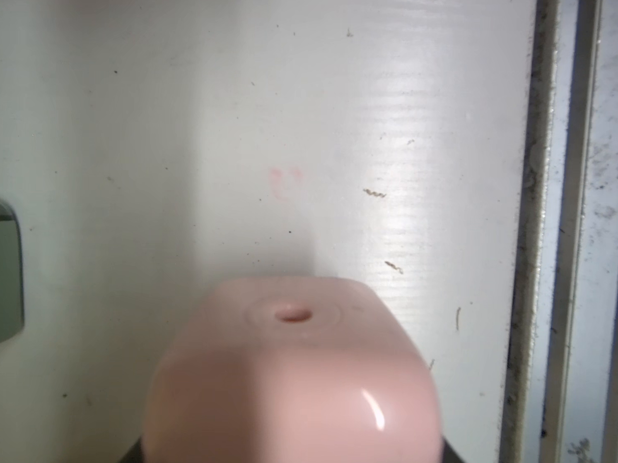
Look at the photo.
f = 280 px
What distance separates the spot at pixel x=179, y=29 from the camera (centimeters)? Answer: about 11.5 centimeters
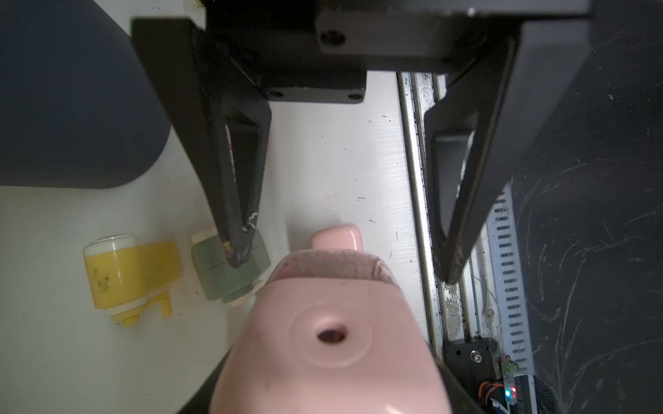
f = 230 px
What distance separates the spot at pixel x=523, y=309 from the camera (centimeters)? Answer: about 30.9 centimeters
